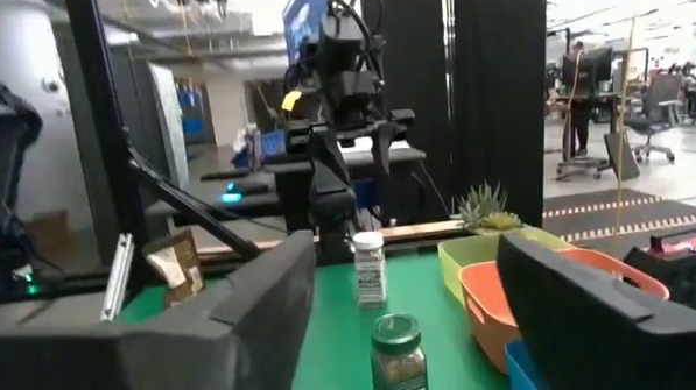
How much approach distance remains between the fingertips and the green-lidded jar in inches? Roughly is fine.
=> roughly 6 inches
